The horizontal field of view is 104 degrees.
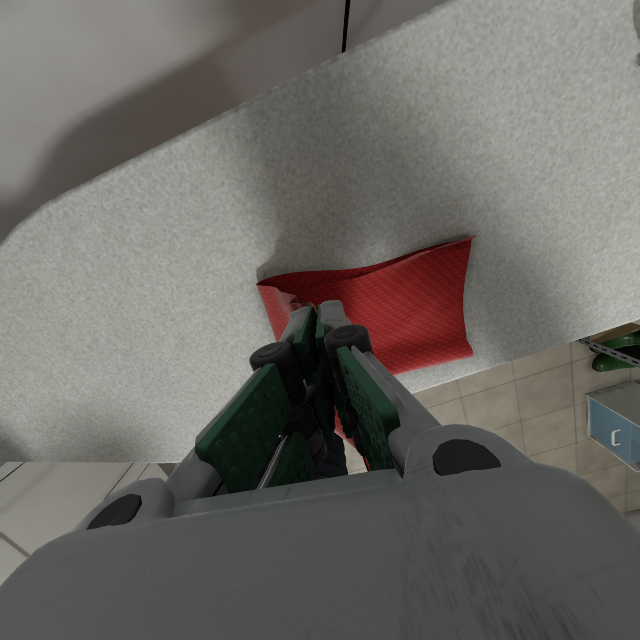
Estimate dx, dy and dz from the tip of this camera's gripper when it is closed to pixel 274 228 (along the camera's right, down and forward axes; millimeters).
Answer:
(-52, -118, 137)

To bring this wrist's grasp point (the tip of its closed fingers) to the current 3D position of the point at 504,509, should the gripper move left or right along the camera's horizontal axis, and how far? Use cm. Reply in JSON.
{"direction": "right", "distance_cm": 1.6}

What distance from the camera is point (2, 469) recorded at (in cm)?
81.4

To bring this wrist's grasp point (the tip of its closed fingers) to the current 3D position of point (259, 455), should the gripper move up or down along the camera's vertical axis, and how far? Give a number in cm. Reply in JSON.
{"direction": "down", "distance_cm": 1.7}

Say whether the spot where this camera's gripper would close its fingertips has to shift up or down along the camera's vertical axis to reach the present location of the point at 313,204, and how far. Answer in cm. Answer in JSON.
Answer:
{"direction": "up", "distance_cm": 14.0}

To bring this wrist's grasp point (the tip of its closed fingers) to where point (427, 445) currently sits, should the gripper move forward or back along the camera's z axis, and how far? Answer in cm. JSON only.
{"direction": "back", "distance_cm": 9.0}

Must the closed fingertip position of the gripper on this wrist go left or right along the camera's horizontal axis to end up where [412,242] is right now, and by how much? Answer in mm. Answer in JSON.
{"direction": "right", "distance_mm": 98}

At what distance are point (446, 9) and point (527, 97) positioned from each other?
104 mm

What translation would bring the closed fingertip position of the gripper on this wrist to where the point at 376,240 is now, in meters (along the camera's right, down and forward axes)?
(0.058, -0.107, 0.143)

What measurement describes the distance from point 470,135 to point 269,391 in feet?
0.999

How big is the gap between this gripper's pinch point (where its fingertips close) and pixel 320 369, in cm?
0.7

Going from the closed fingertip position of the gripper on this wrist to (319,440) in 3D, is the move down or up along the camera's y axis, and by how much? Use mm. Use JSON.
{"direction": "down", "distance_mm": 28}

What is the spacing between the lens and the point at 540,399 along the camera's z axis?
140.8cm

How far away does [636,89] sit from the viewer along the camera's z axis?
22.9 centimetres

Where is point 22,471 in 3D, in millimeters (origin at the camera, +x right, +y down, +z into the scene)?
(-1029, 524, 855)

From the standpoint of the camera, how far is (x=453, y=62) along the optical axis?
221 millimetres

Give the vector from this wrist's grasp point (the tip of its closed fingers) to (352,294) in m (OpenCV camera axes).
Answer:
(0.034, -0.050, 0.159)

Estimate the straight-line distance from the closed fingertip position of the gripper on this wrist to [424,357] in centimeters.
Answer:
21.4

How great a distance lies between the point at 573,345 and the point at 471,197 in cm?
158.8

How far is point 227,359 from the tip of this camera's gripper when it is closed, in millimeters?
227
